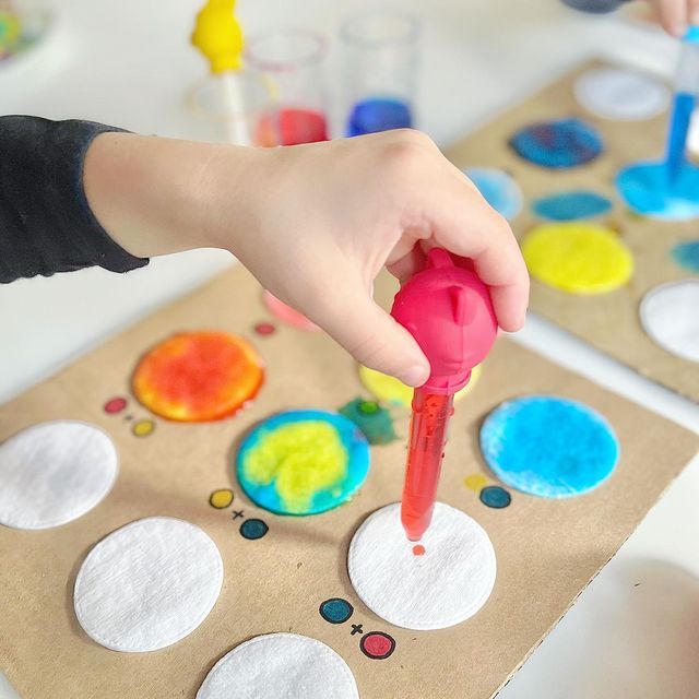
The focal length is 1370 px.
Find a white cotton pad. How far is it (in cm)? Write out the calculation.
Location: (424, 573)
Edge pixels: (348, 564), (495, 573)
Size in pixels = sqrt((495 - 348)^2 + (573 - 564)^2) = 147 px
True size: about 6.0 cm
Distance = focal length * true size / size in pixels = 1370 * 6.0 / 147 = 55.9 cm
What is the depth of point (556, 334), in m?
0.68
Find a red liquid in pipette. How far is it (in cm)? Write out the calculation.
Location: (424, 460)
Edge pixels: (412, 541), (434, 393)
Size in pixels = sqrt((434 - 412)^2 + (541 - 393)^2) = 150 px
True size: about 5.8 cm
Distance = focal length * true size / size in pixels = 1370 * 5.8 / 150 = 53.0 cm
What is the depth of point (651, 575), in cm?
56.2
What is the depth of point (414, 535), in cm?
56.9
